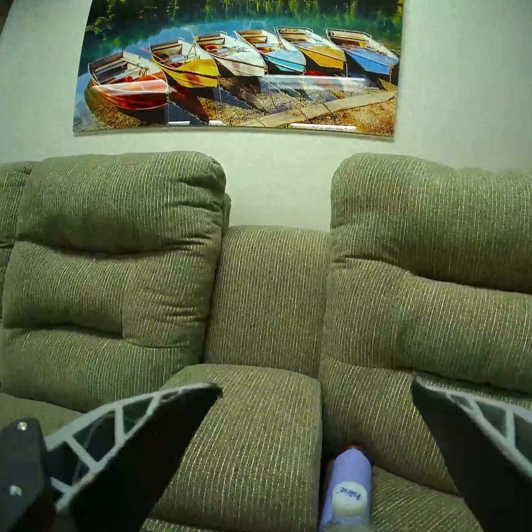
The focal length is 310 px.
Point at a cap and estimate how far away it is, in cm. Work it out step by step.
Position in the image: (349, 496)
Edges: (349, 481), (349, 518)
Span in the image = 518 − 481 = 37 px
Actual span ≈ 3.6 cm
Depth = focal length × actual span / span in the image = 310 × 3.6 / 37 = 30.2 cm
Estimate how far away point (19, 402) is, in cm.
63.4
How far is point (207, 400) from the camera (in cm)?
10.2
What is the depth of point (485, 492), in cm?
7.2
